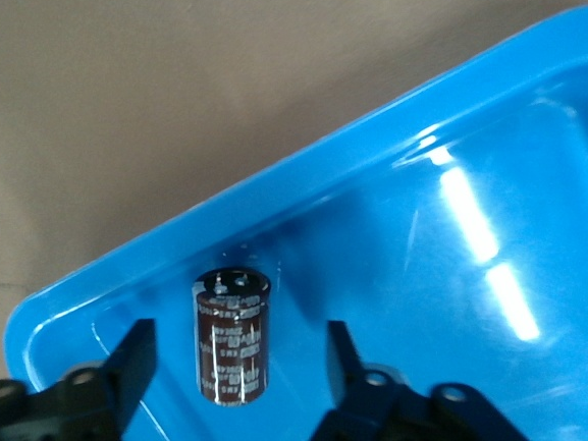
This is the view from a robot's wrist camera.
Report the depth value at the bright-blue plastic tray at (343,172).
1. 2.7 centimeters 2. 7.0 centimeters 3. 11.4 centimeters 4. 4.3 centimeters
3.
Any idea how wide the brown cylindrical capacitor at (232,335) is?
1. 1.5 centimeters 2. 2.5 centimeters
2.
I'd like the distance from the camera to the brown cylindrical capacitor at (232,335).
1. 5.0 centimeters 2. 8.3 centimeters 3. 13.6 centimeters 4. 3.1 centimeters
3.
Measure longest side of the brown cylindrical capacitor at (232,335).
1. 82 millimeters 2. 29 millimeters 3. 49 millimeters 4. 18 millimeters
3.
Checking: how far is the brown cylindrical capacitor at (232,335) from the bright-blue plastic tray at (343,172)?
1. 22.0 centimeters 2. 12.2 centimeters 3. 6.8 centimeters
3.
